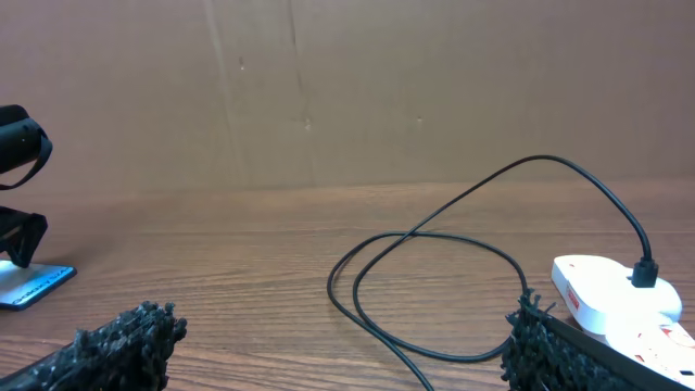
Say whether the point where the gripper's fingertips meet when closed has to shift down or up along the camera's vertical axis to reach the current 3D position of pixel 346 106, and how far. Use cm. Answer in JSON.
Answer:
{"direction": "up", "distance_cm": 18.3}

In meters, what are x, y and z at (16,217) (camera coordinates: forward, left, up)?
(0.428, 0.402, -0.029)

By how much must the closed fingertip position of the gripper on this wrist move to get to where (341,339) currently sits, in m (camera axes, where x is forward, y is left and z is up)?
(0.235, 0.003, -0.101)

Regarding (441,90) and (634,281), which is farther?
(441,90)

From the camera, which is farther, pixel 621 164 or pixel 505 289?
pixel 621 164

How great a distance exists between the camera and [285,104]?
61.5 centimetres

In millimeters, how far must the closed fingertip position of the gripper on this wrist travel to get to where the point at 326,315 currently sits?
280

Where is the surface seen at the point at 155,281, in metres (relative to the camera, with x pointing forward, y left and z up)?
(0.442, 0.238, -0.111)

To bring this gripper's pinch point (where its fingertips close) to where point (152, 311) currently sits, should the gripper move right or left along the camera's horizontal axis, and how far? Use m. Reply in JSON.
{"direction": "left", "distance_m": 0.047}

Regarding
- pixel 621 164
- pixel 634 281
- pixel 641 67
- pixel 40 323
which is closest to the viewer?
pixel 634 281

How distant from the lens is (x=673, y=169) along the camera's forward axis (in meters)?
0.56

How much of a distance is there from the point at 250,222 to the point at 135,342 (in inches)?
19.58

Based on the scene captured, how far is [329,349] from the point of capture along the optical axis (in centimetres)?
32.1

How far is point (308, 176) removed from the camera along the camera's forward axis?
2.178ft

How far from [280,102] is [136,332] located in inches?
22.57

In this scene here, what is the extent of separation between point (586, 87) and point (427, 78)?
239mm

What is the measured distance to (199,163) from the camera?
688 millimetres

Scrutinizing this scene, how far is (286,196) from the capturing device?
64.3cm

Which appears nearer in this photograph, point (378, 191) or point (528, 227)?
point (528, 227)

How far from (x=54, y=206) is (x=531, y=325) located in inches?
35.23

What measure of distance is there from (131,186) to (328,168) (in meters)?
0.42

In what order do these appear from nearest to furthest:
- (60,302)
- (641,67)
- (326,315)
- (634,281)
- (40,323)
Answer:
(634,281)
(326,315)
(40,323)
(60,302)
(641,67)

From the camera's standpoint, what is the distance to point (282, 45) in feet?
1.89

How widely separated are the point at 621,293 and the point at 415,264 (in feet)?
0.66

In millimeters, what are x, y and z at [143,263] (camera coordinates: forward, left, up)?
(485, 278, -96)

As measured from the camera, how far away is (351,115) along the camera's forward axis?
60.5 cm

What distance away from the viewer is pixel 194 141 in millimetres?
670
